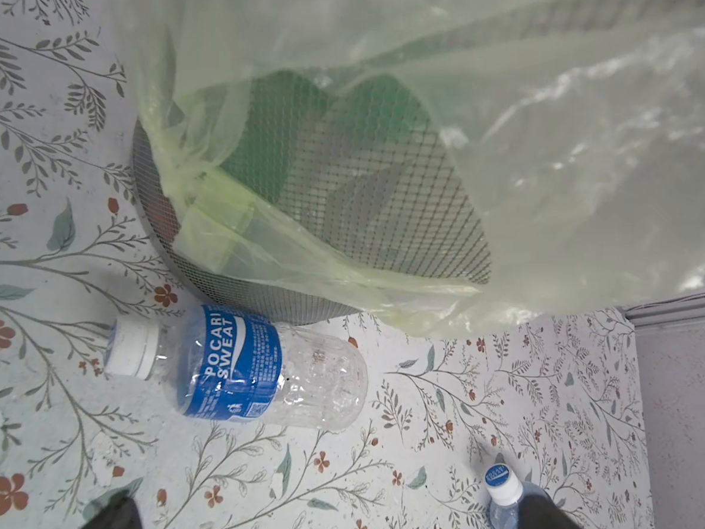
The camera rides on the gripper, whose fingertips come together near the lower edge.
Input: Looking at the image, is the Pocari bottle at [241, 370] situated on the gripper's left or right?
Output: left
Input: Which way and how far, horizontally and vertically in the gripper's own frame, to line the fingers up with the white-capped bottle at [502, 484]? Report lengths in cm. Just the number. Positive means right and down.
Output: +15.0, +22.8
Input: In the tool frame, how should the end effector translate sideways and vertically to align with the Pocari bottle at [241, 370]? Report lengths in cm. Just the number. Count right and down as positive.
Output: -5.4, +4.8
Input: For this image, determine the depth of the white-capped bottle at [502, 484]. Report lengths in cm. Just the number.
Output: 36.8
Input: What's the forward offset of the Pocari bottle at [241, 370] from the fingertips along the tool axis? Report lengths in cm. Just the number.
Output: 11.5
